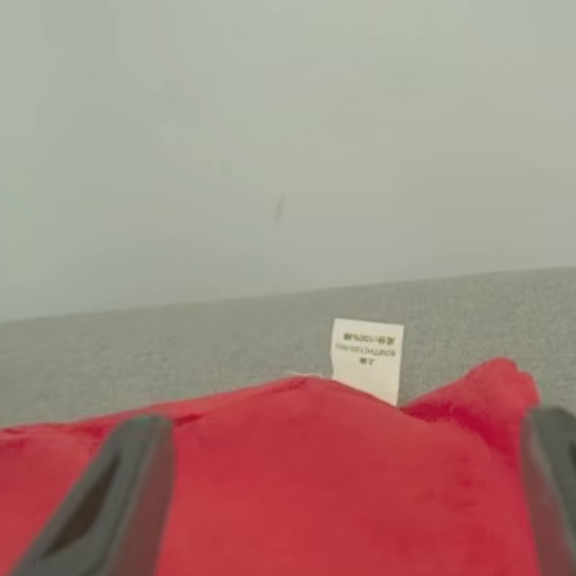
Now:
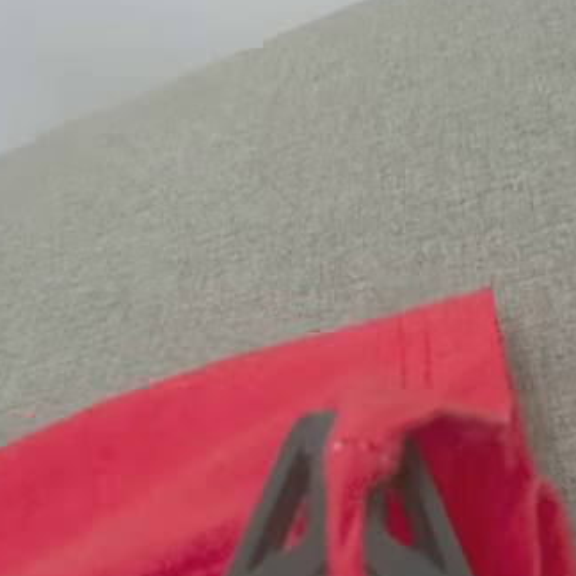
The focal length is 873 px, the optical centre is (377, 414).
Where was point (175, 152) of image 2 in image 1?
[302, 338]
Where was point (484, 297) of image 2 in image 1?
hidden
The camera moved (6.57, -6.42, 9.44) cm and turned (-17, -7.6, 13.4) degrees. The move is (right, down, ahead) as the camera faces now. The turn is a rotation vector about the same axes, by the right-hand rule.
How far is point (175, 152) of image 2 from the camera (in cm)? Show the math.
Match in image 1: (302, 338)
Lens distortion: small
Without the rotation = (302, 338) rotated by (17, 7.6, -13.4) degrees = (368, 72)
Shift in x = 368 - 175 = 193 px
Pixels from centre = 368 - 377 = -9 px
Depth = (focal length * move right - pixels from centre * move ahead) / shift = (873 * 6.57 - (-9) * 9.44) / 193 = (5735.61 - (-84.96)) / 193 = 5820.57 / 193 = 30.2 cm
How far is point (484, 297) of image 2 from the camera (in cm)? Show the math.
Match in image 1: hidden, so can't triangulate
Estimated depth ~ 17.5 cm
